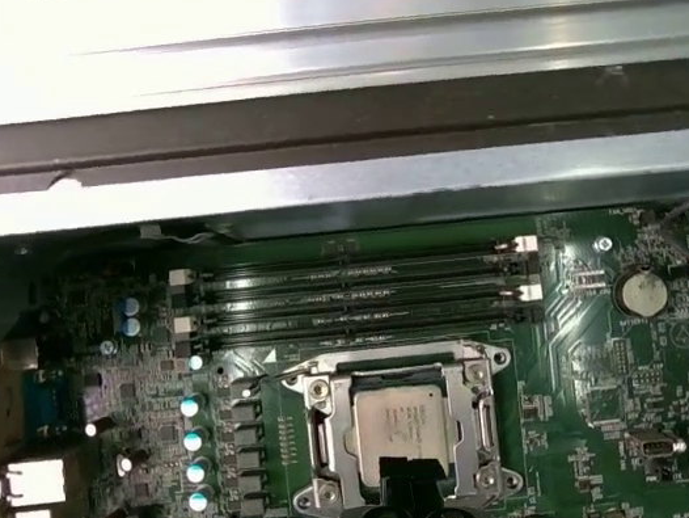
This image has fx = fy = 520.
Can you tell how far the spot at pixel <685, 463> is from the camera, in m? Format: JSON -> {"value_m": 0.224}
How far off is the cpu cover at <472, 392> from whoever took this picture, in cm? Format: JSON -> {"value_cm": 22.6}
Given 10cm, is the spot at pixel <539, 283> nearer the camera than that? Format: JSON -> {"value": false}
